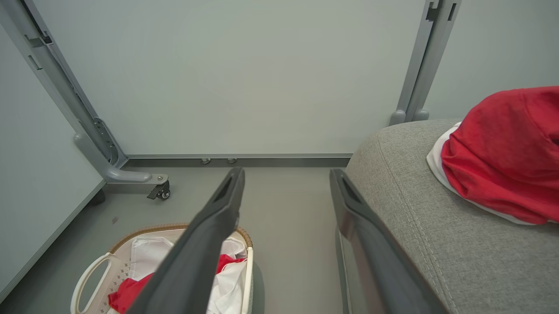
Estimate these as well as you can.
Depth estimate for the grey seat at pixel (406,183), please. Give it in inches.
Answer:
10.5in.
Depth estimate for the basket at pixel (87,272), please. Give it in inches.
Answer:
14.4in.
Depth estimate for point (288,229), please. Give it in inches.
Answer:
23.4in.
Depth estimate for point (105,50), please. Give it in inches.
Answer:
21.9in.
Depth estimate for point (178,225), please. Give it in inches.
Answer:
17.7in.
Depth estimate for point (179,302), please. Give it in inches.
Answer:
2.1in.
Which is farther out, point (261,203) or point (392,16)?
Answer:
Point (261,203).
